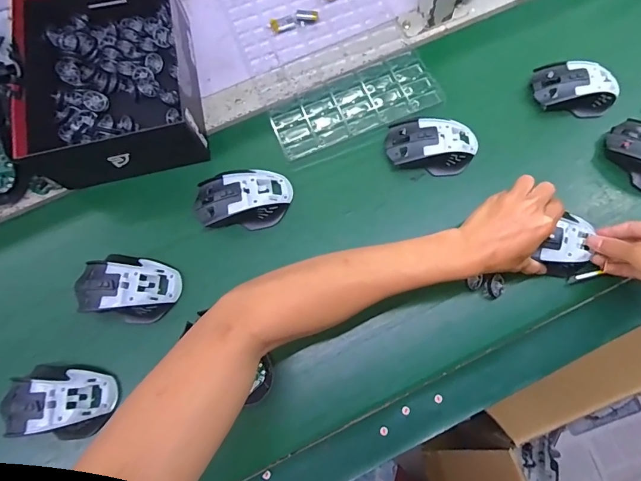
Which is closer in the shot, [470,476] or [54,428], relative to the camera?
[54,428]

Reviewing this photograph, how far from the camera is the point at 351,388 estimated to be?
1.510ft

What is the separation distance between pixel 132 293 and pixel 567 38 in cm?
67.4

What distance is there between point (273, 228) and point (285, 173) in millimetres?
72

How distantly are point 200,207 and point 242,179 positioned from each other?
65mm

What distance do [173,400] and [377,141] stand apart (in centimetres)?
37.4

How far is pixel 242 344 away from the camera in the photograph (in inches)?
13.45

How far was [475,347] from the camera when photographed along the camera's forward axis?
0.457m

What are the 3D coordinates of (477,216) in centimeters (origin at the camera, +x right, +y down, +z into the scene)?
(16.5, -2.5, 41.8)

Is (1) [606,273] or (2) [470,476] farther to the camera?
(2) [470,476]

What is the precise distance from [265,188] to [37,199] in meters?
0.296

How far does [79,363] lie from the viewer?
48.0 centimetres

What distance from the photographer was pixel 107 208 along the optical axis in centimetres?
53.3

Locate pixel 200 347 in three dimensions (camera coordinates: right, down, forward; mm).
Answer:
(-96, 86, 335)

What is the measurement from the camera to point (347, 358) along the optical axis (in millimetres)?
466

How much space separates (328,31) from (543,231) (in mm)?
406

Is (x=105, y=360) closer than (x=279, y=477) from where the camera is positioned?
No

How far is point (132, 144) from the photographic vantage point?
0.476 meters

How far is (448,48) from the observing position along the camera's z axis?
1.850 ft

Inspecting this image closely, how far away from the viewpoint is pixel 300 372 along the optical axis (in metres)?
0.461

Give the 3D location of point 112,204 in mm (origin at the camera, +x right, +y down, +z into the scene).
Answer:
(-261, -45, 533)

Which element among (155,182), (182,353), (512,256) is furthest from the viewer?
(155,182)

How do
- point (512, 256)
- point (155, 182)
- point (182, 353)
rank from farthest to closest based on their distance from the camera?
point (155, 182), point (512, 256), point (182, 353)
